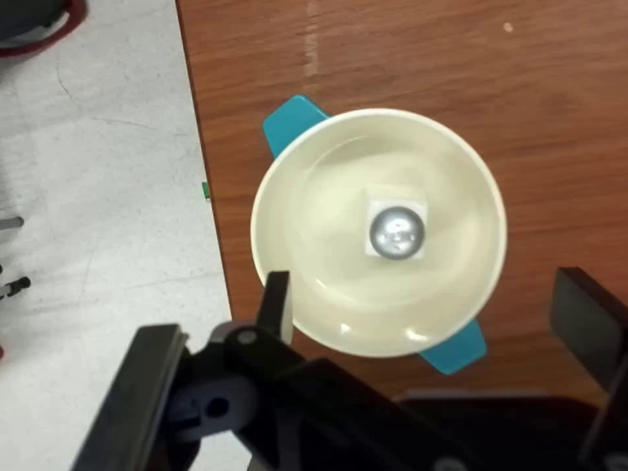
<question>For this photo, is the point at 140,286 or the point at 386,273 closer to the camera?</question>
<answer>the point at 386,273</answer>
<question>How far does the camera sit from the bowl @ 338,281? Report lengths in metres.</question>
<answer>about 0.296 meters</answer>
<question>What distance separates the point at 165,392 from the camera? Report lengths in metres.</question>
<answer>about 0.097 meters</answer>
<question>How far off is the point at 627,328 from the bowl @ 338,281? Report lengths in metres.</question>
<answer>about 0.188 meters</answer>
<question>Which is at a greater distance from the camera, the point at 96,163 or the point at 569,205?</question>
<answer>the point at 96,163</answer>
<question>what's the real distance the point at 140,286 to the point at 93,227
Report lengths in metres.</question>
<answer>about 0.177 meters</answer>
